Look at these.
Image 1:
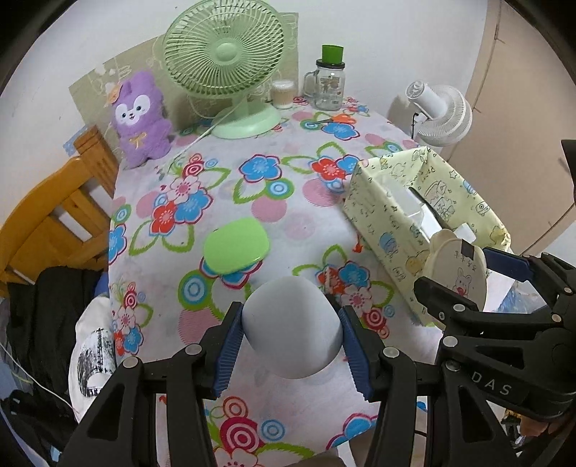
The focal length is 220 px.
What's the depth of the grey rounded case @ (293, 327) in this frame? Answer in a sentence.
The camera sees the grey rounded case @ (293, 327) at a depth of 10.2 centimeters.

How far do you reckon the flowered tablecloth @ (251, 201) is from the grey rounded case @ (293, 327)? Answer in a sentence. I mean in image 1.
The straight-line distance between the flowered tablecloth @ (251, 201) and the grey rounded case @ (293, 327) is 27.4 centimeters.

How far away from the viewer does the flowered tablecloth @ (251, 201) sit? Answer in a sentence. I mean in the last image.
The depth of the flowered tablecloth @ (251, 201) is 34.2 centimeters.

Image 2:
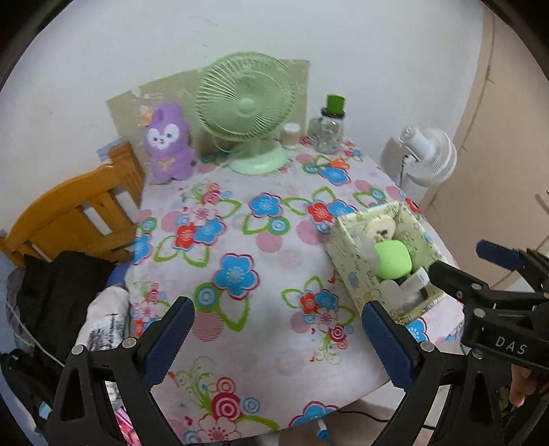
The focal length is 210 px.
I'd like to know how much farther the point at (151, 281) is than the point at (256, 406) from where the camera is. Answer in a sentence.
Relative to the camera, the point at (151, 281) is deeper than the point at (256, 406) by 11.8 centimeters.

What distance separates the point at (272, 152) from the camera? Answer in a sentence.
The point at (272, 152) sits 57.7 centimeters from the camera.

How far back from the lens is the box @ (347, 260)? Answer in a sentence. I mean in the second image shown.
The camera's distance to the box @ (347, 260) comes out to 32.5 centimeters.

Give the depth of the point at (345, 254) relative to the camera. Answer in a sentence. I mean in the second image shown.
The point at (345, 254) is at a depth of 32.6 centimeters.

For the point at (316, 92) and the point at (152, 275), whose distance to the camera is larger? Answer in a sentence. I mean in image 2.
For the point at (316, 92) versus the point at (152, 275), the deeper object is the point at (316, 92).

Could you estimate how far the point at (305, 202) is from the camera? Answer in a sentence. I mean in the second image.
The estimated depth of the point at (305, 202) from the camera is 48.6 centimeters.

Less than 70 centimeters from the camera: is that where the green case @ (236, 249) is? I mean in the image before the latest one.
Yes.

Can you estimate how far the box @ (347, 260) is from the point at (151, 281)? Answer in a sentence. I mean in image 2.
As the crow flies, the point at (151, 281) to the box @ (347, 260) is 37.0 centimeters.

